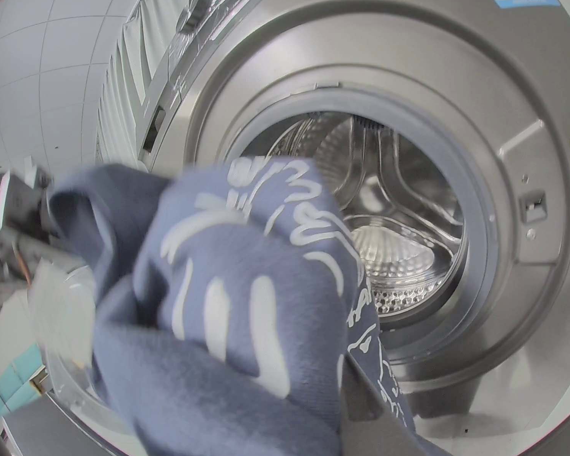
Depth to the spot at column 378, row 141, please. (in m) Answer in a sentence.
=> From the lens, the spot at column 378, row 141 is about 0.379 m away.
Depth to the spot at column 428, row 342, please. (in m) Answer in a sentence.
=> From the lens, the spot at column 428, row 342 is about 0.158 m away.
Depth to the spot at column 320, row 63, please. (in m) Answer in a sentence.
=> From the lens, the spot at column 320, row 63 is about 0.136 m away.
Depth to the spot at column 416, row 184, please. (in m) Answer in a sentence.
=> From the lens, the spot at column 416, row 184 is about 0.362 m away.
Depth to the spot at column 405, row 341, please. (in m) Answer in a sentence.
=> From the lens, the spot at column 405, row 341 is about 0.191 m away.
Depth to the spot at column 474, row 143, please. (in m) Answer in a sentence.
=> From the lens, the spot at column 474, row 143 is about 0.092 m away.
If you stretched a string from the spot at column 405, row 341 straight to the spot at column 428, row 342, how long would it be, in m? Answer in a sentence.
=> A straight line from the spot at column 405, row 341 to the spot at column 428, row 342 would be 0.037 m long.
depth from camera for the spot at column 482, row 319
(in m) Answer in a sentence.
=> The camera is separated from the spot at column 482, row 319 by 0.118 m.
